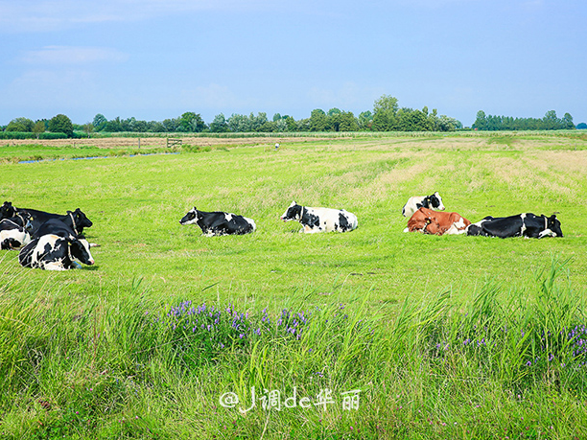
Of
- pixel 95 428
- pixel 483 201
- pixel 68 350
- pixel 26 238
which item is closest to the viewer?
pixel 95 428

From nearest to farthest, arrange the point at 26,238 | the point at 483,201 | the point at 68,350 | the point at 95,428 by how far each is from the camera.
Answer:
the point at 95,428 → the point at 68,350 → the point at 26,238 → the point at 483,201

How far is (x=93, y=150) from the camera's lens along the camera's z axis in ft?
241

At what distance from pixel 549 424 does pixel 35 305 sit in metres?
6.17

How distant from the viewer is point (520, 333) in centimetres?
620

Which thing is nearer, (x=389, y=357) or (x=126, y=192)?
(x=389, y=357)

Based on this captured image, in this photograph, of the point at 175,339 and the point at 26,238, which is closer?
the point at 175,339

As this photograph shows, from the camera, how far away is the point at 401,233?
57.6ft

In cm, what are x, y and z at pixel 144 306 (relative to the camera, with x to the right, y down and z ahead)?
(-203, 117, 683)

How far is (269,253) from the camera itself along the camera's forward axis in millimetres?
15094

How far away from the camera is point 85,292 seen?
9.48 meters

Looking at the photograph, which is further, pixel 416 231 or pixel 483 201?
pixel 483 201

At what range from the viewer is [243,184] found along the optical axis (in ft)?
105

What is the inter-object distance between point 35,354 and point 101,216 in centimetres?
1636

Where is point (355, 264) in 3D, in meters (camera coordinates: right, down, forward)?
(1.64, 1.17, 13.29)

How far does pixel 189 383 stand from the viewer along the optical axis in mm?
5531

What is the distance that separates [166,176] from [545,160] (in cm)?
3597

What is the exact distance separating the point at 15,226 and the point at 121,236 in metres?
3.40

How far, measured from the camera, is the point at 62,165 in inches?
1853

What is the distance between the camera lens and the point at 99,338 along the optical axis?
6.07 metres

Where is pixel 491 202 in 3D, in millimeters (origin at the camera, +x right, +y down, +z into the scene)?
(9591, -836, 24343)

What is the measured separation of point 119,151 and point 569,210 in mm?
57754

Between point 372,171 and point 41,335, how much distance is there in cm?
3625
